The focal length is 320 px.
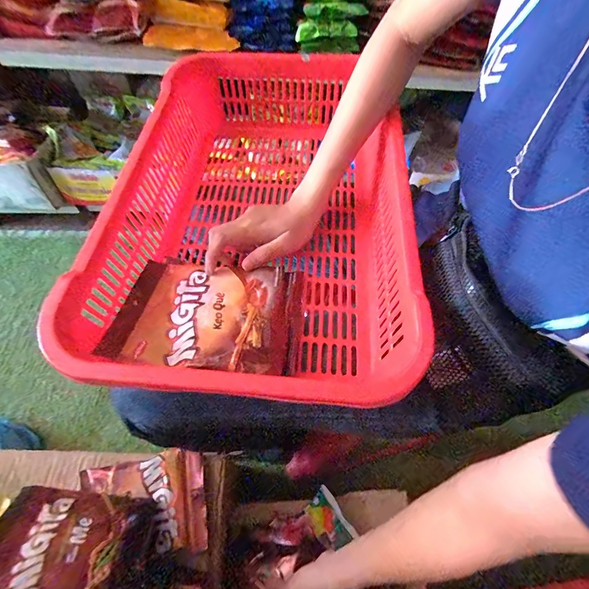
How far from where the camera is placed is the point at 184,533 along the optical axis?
42.1 cm

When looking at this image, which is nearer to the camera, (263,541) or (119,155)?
(263,541)

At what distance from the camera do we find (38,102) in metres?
0.865

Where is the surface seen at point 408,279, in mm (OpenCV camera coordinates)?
(98, -13, 276)

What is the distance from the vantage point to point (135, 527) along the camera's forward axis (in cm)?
39.6

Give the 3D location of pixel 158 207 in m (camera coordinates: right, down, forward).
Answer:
(-0.167, -0.107, 0.394)

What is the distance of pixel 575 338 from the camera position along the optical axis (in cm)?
17.1

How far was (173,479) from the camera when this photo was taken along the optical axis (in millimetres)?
458

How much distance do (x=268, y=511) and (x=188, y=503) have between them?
18.5cm

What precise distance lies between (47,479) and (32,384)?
474 millimetres

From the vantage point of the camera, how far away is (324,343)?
1.115ft

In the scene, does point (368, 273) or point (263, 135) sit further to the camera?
point (263, 135)

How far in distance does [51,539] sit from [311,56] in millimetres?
683

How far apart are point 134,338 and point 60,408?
68.2 cm

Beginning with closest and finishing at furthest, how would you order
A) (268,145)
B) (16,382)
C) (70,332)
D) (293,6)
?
(70,332), (268,145), (293,6), (16,382)

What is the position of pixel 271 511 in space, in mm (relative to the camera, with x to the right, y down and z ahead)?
(-41, 384, 566)

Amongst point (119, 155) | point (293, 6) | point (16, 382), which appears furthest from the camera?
point (119, 155)

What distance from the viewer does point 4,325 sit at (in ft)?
2.841

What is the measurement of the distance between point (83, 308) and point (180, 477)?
12.27 inches

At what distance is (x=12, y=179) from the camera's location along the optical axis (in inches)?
30.77

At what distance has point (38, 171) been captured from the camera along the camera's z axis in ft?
2.612

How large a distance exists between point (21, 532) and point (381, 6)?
104.9 cm
